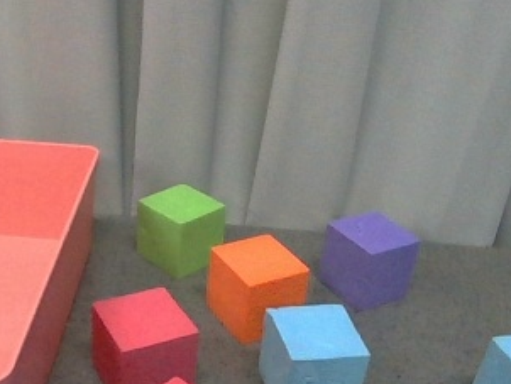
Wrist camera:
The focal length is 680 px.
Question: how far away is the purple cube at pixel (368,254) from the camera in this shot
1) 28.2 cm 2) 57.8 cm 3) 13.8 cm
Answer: 2)

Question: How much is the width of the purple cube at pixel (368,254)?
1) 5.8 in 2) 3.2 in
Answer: 2)

